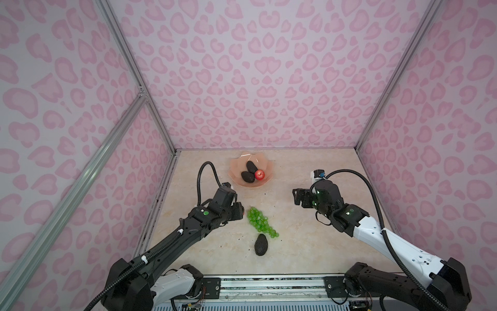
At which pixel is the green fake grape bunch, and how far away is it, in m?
(255, 216), 0.907 m
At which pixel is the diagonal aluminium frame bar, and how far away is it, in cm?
(140, 98), 90.8 cm
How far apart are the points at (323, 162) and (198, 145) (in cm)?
78.7
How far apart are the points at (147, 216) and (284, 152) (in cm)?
84.4
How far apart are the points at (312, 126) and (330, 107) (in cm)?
14.9
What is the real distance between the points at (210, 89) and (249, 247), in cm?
77.5
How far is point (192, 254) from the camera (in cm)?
83.7
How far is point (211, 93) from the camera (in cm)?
98.8
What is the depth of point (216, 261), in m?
0.817
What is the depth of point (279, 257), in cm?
82.4
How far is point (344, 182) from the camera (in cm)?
106.8
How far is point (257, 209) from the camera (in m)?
0.963
